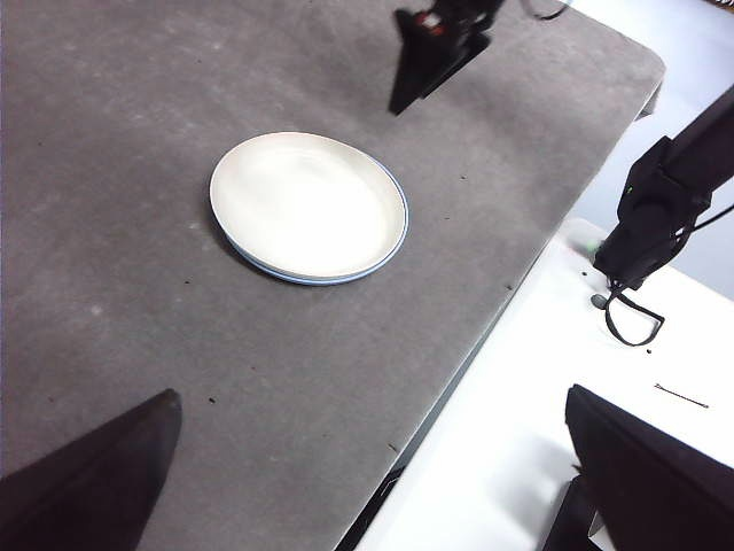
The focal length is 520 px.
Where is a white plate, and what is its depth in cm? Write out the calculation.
Pixel: (306, 206)
Edges: (209, 185), (405, 234)
Span in the image = √((405 − 209)² + (234 − 185)²) = 202 px
Actual span ≈ 21.0 cm
Distance from the camera = focal length × actual span ÷ span in the image = 520 × 21.0 ÷ 202 = 54.1 cm
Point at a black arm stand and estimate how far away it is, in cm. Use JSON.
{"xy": [660, 208], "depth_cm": 50.0}
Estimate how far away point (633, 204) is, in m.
0.519
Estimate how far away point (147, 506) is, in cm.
10.7
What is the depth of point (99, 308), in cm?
47.0
